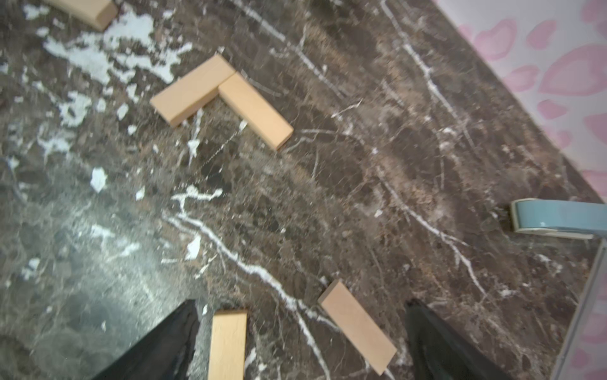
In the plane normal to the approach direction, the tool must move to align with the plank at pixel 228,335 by 6.6 cm to the left and 10.5 cm down.
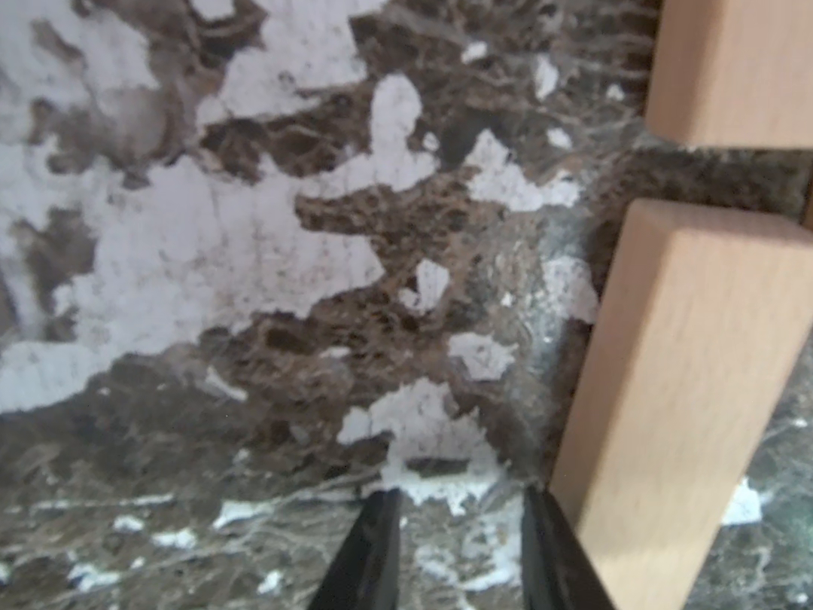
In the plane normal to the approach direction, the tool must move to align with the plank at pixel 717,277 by 3.8 cm to the right and 4.9 cm up.
